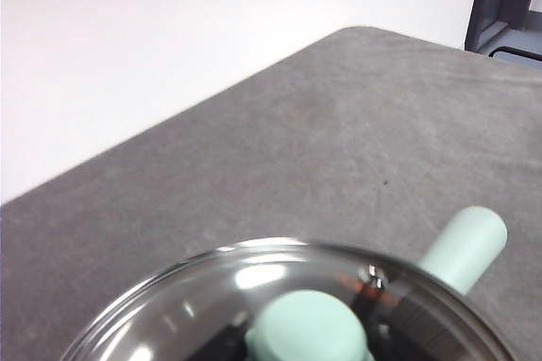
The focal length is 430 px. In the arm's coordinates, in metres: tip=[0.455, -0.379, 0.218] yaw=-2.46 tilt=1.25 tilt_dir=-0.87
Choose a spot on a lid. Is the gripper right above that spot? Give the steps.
Lid: at (164, 318)
Spot straight below the gripper: (312, 330)
Gap right in the image ~ -0.060 m
Gap up in the image ~ 0.034 m
Image right, in the arm's axes = (cos(yaw), sin(yaw)) = (cos(-2.46), sin(-2.46)) = (-0.777, -0.630)
Image up, in the arm's axes = (-sin(yaw), cos(yaw)) = (0.630, -0.777)
Move = gap right * image right + gap up * image up = -0.060 * (-0.777, -0.630) + 0.034 * (0.630, -0.777) = (0.068, 0.011) m
Goal = tip + move = (0.455, -0.379) + (0.068, 0.011) = (0.523, -0.368) m
Length of the move = sqrt(0.068**2 + 0.011**2) = 0.069 m
Lined up (within 0.02 m)? 0.069 >= 0.02, so no
